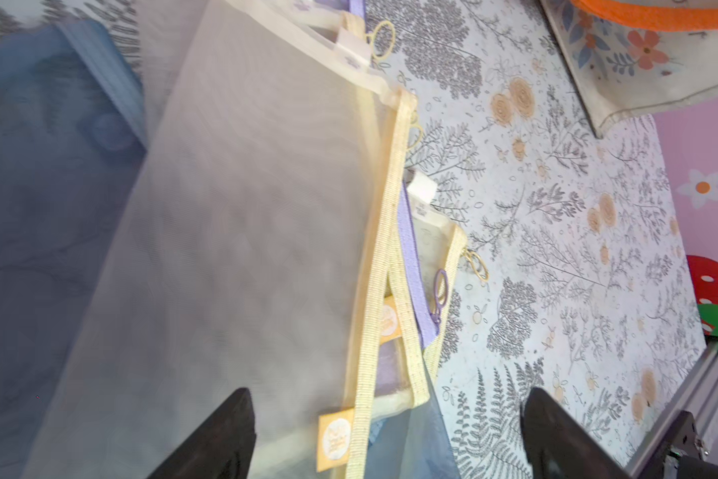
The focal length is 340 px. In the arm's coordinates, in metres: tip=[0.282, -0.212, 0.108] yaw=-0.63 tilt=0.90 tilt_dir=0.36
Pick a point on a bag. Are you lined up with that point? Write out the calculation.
Bag: pixel (239, 294)
Where the gripper would land if it went straight down: (287, 354)
Error right in the image ~ -0.026 m
Error up in the image ~ 0.027 m
Image right, in the arm's axes = (cos(yaw), sin(yaw)) = (cos(-0.63), sin(-0.63)) = (0.808, -0.589)
Image up, in the arm's axes = (-sin(yaw), cos(yaw)) = (0.589, 0.808)
Move = error right * image right + error up * image up = -0.026 * (0.808, -0.589) + 0.027 * (0.589, 0.808) = (-0.005, 0.037) m
New position = tip + move = (0.282, -0.212) + (-0.005, 0.037) = (0.277, -0.175) m
Length of the move = sqrt((-0.005)**2 + 0.037**2) = 0.037 m
Lined up (within 0.02 m)? 0.037 >= 0.02, so no
